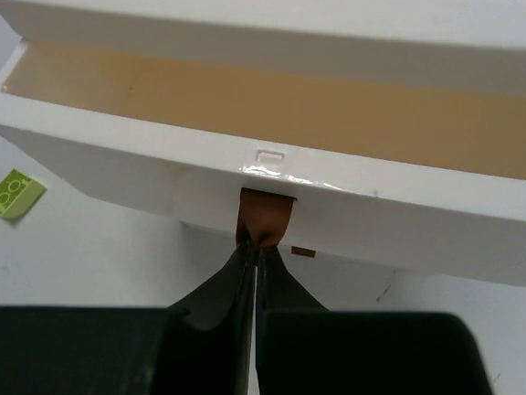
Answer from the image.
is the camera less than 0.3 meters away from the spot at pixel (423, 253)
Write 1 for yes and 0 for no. 1
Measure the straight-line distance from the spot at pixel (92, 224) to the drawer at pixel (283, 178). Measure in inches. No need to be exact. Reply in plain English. distance from the spot at pixel (92, 224) to the drawer at pixel (283, 178) is roughly 12 inches
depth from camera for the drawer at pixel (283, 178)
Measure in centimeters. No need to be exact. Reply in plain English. The drawer at pixel (283, 178) has a depth from the camera of 12 centimeters.
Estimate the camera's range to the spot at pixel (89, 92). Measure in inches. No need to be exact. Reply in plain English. The range from the camera to the spot at pixel (89, 92) is 7 inches.
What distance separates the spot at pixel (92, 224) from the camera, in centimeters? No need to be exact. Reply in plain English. From where the picture was taken, the spot at pixel (92, 224) is about 37 centimeters away.
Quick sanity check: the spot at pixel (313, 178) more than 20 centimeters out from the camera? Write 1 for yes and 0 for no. 0
